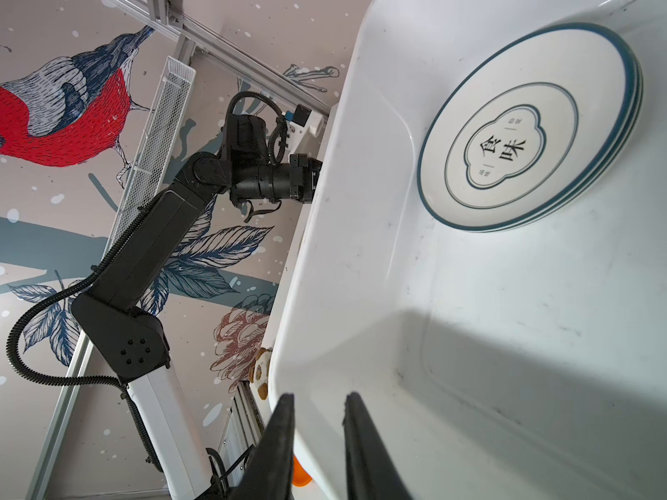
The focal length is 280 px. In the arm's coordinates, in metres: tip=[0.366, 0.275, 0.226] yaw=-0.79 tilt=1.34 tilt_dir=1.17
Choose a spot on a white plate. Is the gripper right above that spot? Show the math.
White plate: at (527, 127)
Where the gripper would land: (576, 436)
Offset right in the image: about 0.074 m (measured in the arm's xy plane; from this camera angle, the point appears left of the landing spot)
Offset up in the image: about 0.215 m
Image right, in the arm's axes = (cos(yaw), sin(yaw)) = (cos(-0.79), sin(-0.79)) = (0.704, -0.710)
Image up, in the arm's axes = (-sin(yaw), cos(yaw)) = (0.710, 0.704)
Move = offset right * image right + offset up * image up = 0.074 * (0.704, -0.710) + 0.215 * (0.710, 0.704) = (0.205, 0.099) m
Target = tip + move = (0.366, 0.275) + (0.205, 0.099) = (0.571, 0.374) m
Length of the move = sqrt(0.205^2 + 0.099^2) = 0.228 m
Lined up (within 0.02 m)? 0.228 >= 0.02, so no
